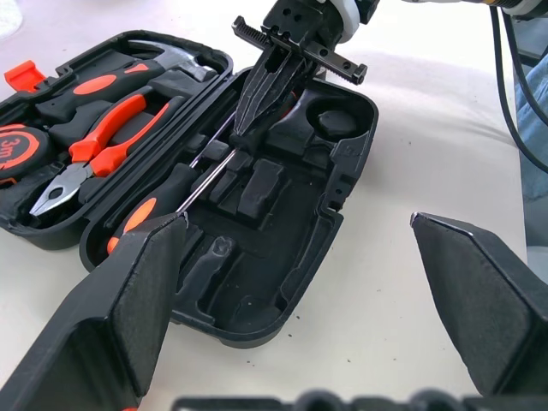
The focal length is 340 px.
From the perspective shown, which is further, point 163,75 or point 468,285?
point 163,75

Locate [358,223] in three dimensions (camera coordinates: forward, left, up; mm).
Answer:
(256, -63, -13)

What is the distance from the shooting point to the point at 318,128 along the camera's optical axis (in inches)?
11.50

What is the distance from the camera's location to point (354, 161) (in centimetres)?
25.8

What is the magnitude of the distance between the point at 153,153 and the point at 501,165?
29.6 centimetres

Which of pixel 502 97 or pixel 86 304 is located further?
pixel 502 97

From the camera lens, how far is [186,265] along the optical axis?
8.30 inches

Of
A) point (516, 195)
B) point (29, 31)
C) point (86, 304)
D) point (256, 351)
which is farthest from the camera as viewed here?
point (29, 31)

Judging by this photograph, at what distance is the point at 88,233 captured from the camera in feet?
0.682

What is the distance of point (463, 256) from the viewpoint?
0.077 meters

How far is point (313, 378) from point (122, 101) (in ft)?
0.856

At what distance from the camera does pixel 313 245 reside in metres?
0.213

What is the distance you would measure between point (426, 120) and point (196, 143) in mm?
225

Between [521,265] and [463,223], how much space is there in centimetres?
1.9

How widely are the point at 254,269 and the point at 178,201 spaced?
0.071 m

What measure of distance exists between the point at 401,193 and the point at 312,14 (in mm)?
151

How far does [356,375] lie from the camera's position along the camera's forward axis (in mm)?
191

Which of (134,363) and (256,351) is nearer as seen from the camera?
(134,363)

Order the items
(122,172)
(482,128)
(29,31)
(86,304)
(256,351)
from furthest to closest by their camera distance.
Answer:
(29,31) > (482,128) > (122,172) > (256,351) > (86,304)

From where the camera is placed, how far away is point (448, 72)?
387 millimetres

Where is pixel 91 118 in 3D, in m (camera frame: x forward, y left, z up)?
(0.278, 0.151, 0.072)

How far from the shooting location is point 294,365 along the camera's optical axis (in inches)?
7.60

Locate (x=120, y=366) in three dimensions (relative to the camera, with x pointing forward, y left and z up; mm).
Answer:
(64, 29, -31)
